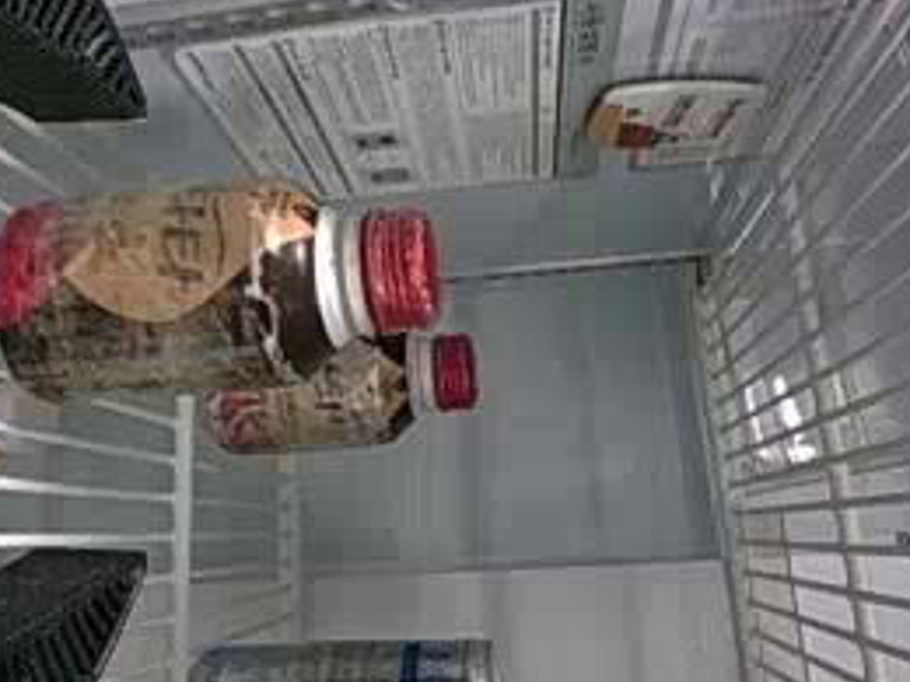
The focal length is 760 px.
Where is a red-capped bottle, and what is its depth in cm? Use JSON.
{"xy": [204, 288], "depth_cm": 20.9}
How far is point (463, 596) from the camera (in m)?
0.477
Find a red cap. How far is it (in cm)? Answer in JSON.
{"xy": [400, 246], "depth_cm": 21.8}
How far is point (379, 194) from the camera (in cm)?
39.0
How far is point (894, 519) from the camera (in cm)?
46.6
